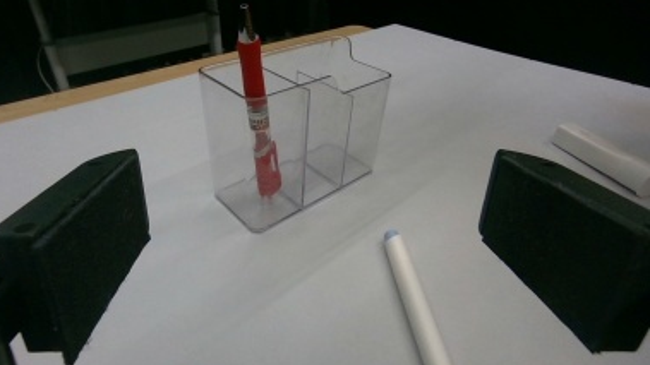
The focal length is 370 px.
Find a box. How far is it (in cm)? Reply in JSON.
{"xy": [352, 105], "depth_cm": 25.8}
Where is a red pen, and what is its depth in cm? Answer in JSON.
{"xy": [258, 122], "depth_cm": 21.4}
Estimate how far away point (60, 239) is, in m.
0.058
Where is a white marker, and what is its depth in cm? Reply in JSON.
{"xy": [415, 311], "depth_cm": 20.4}
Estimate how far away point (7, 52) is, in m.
1.549
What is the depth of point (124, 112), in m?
0.414
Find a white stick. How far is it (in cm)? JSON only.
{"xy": [601, 151], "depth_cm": 31.8}
